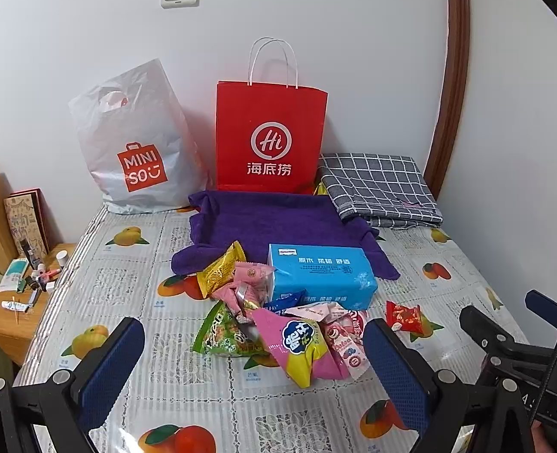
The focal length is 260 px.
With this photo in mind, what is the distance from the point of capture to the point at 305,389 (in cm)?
26.5

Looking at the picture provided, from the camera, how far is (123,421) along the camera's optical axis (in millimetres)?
188

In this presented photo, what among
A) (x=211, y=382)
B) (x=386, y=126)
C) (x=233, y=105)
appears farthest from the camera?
(x=386, y=126)

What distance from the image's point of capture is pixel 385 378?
84mm

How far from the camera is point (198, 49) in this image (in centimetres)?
49.9

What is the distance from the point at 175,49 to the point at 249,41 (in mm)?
175

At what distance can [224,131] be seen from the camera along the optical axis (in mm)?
503

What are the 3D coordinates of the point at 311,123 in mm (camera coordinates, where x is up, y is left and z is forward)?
(218, -73, 526)

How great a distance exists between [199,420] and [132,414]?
78 mm

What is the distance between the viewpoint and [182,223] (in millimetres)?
513

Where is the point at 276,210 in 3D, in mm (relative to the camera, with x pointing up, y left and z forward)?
(35, 5, 586)

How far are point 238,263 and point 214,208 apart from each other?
23.7 cm

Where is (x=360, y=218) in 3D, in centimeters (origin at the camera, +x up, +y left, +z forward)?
(1.7, -17.4, 54.6)

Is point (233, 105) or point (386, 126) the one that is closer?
point (233, 105)

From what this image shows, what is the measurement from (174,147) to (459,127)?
829 mm

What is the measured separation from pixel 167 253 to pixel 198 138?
1.081ft

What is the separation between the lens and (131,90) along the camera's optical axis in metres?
0.35

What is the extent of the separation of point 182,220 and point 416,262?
0.50 m

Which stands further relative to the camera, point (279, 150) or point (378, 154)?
point (378, 154)

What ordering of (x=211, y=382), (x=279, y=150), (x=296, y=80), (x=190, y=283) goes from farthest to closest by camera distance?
(x=296, y=80) > (x=279, y=150) > (x=190, y=283) > (x=211, y=382)

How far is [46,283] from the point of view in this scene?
488 mm

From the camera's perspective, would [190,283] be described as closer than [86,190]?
Yes

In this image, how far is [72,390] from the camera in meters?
0.05
